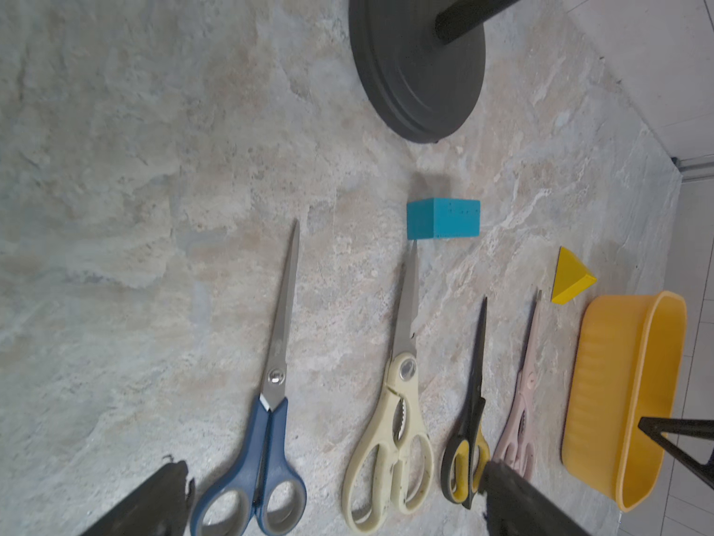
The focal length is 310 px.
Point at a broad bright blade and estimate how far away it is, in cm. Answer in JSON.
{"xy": [276, 362], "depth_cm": 17.7}
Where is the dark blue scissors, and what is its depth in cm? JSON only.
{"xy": [261, 470], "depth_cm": 17.9}
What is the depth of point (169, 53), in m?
0.140
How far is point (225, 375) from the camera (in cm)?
16.7
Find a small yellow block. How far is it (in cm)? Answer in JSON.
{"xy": [573, 280], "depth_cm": 33.8}
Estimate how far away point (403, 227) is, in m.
0.223
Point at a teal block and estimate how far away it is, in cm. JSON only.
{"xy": [439, 218], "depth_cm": 20.7}
